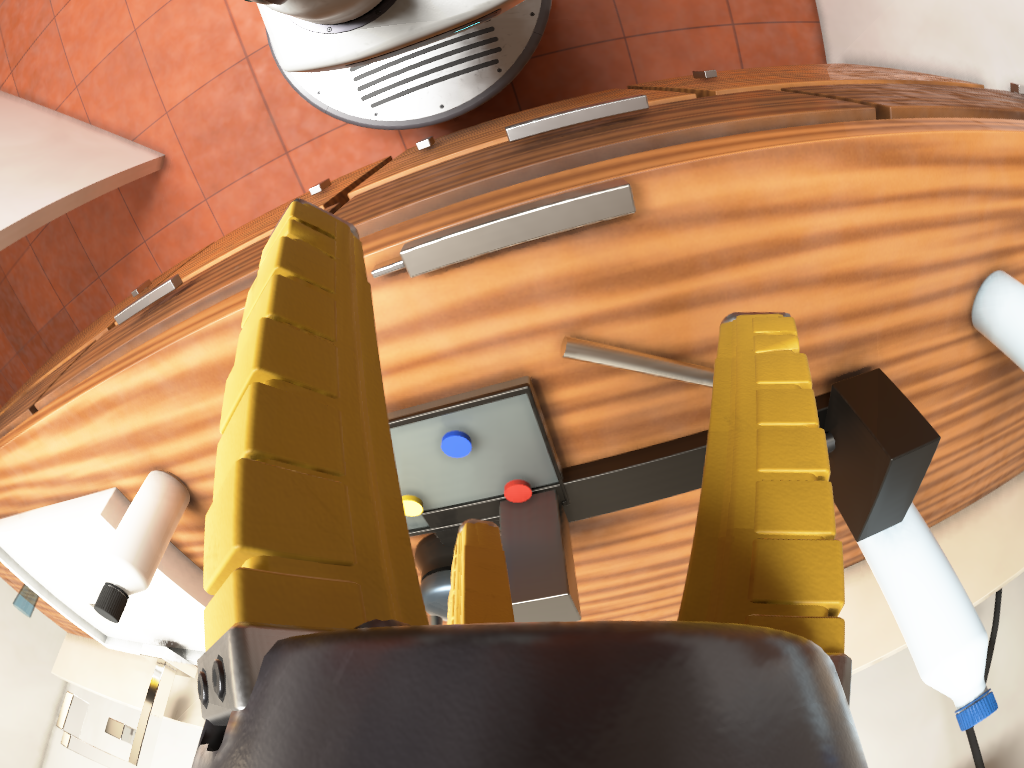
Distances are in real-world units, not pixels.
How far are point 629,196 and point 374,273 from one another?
16.9cm

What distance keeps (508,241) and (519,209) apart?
0.021 meters

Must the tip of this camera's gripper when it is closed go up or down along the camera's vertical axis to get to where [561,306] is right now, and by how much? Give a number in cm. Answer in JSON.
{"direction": "up", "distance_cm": 5.5}

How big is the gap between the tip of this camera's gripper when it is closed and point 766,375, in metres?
0.069

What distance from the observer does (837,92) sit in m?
0.368

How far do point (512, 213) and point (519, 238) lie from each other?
1.6cm

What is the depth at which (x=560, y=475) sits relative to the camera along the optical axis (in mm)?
397

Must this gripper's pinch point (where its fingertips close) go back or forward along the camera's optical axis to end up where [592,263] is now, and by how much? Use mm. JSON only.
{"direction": "forward", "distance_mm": 171}

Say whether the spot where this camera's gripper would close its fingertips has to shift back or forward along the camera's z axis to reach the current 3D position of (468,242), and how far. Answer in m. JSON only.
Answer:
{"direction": "forward", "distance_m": 0.142}

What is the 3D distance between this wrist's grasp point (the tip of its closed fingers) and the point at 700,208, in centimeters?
22.7

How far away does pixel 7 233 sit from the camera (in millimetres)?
484

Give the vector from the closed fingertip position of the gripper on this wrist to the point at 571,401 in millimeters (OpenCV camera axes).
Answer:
(46, 14, 241)

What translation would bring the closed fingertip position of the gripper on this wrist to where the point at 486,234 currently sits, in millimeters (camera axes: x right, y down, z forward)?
(-18, -92, 139)

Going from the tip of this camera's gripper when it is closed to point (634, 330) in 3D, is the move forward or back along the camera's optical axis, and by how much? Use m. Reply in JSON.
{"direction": "forward", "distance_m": 0.203}

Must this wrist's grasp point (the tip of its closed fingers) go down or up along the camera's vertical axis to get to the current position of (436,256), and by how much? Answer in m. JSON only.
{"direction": "up", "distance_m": 0.080}

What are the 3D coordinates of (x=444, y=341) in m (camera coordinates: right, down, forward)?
(-0.050, -0.031, 0.339)

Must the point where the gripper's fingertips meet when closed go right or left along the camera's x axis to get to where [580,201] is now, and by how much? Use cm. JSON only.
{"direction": "right", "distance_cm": 3.9}

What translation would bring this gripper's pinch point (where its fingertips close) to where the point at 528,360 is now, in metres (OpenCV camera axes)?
(0.010, -0.018, 0.216)

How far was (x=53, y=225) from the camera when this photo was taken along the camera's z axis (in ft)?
3.303

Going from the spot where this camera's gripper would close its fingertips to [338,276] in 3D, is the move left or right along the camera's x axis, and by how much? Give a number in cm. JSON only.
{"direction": "left", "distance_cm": 3.7}
